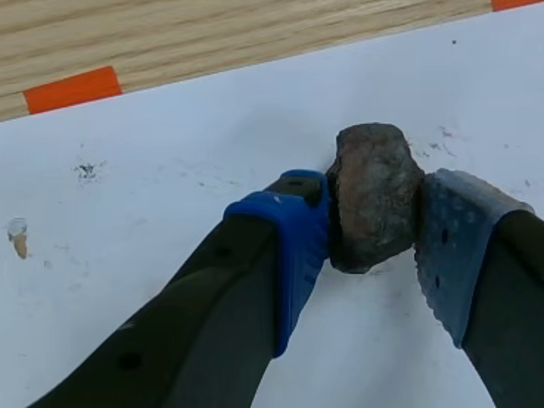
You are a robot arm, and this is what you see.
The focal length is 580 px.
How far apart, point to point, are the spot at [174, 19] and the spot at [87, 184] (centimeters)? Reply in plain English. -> From the spot at [174, 19] to the spot at [87, 184] it is 4.0 cm.
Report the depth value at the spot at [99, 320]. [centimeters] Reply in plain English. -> The z-distance from the camera to the spot at [99, 320] is 13.4 cm.
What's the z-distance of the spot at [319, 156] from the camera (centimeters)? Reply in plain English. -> The spot at [319, 156] sits 12.8 cm from the camera.
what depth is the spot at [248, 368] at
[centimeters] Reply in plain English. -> The range from the camera to the spot at [248, 368] is 10.9 cm.
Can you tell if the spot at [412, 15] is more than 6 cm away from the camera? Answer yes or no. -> Yes
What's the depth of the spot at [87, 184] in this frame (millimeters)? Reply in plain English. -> Looking through the camera, the spot at [87, 184] is about 129 mm away.
